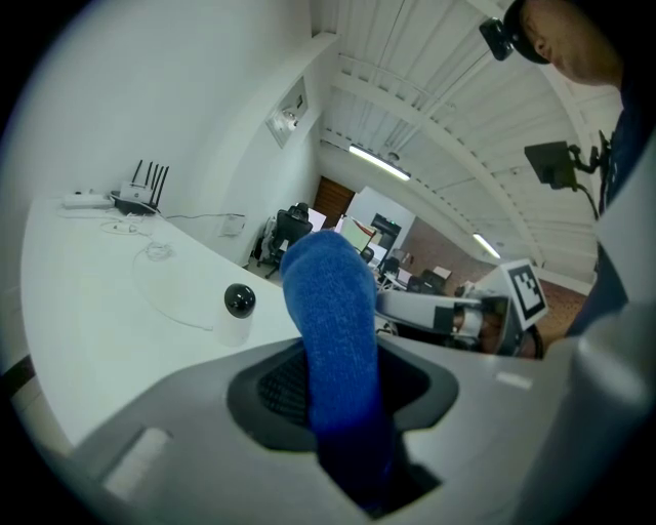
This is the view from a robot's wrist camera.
Between the cloth seen at (332, 309) and the point at (285, 241), the greater distance from the camera belongs to the point at (285, 241).
The depth at the point at (337, 163) is 3.26 metres.
Straight-line distance, the cloth seen at (332, 309) to the point at (386, 180): 3.95 metres.
In the comparison between the point at (243, 272) and the point at (417, 154), the closer to the camera is the point at (243, 272).
